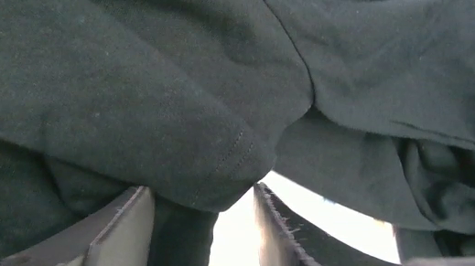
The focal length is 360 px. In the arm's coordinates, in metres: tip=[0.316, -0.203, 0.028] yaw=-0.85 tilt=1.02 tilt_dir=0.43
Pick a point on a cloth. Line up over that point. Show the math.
Cloth: pixel (182, 52)
Spot straight below the gripper: (202, 189)
Gap right in the image ≈ -0.015 m
Gap up in the image ≈ 0.053 m
Image right, in the arm's axes = (cos(yaw), sin(yaw)) = (cos(-0.85), sin(-0.85)) = (0.660, -0.751)
Image up, in the arm's axes = (-sin(yaw), cos(yaw)) = (0.751, 0.660)
Move = gap right * image right + gap up * image up = -0.015 * (0.660, -0.751) + 0.053 * (0.751, 0.660) = (0.030, 0.046) m
Goal = tip + move = (0.316, -0.203) + (0.030, 0.046) = (0.346, -0.157) m
Length of the move = sqrt(0.030^2 + 0.046^2) = 0.055 m
Lined up before moving (within 0.02 m)? 0.055 >= 0.02, so no
